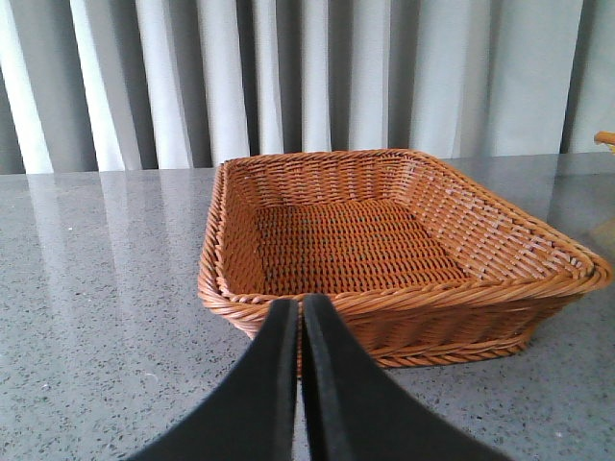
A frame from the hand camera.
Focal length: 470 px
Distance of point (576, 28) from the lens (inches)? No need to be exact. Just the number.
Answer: 28
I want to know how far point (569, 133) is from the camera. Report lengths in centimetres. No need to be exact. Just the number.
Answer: 81
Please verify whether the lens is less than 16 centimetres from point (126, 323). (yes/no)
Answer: no
